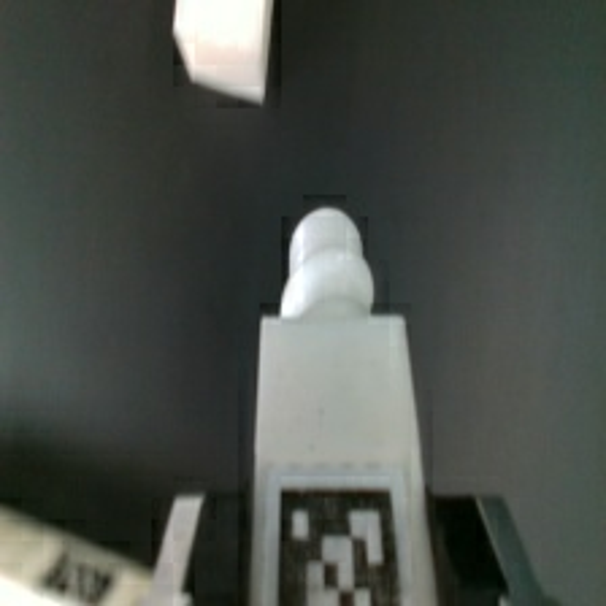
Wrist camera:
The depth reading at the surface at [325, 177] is 18 cm.
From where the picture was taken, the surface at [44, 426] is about 17 cm away.
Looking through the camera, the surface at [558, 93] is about 19 cm away.
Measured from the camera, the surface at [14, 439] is 17 cm away.
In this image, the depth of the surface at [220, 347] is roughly 18 cm.
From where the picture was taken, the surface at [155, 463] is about 17 cm away.
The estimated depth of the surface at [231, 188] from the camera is 18 cm.
